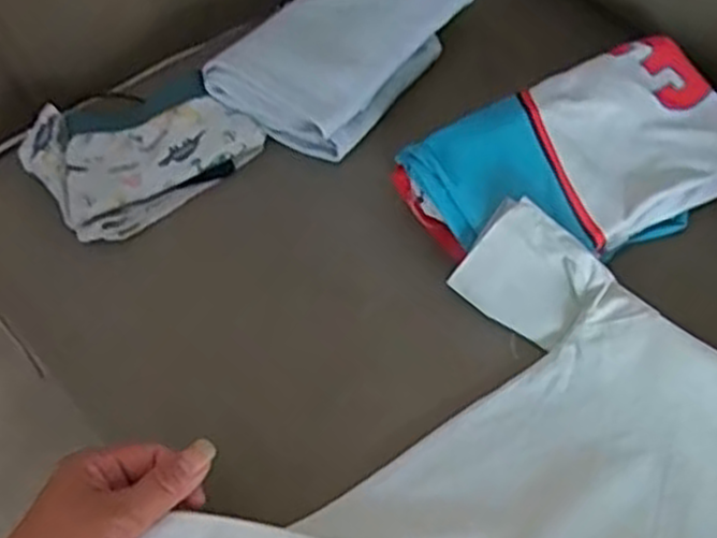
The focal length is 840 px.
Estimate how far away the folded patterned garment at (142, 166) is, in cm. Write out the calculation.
Endpoints: (70, 229), (246, 116)
Physical size ≈ 15.8 cm
Apparent size = sqrt((246 - 70)^2 + (229 - 116)^2) = 209 px
Distance from the camera = focal length * physical size / apparent size = 840 * 15.8 / 209 = 63.5 cm
